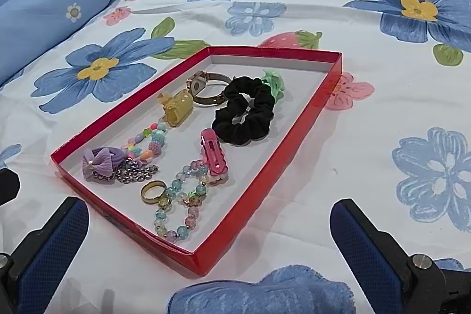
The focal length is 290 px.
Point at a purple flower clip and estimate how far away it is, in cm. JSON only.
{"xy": [100, 161], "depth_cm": 26.0}
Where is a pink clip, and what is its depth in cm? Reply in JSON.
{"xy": [213, 154], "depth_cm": 25.1}
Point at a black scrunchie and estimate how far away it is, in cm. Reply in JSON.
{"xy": [254, 127], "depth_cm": 26.6}
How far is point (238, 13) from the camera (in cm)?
51.7
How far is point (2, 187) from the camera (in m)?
0.128
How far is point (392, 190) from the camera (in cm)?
18.5
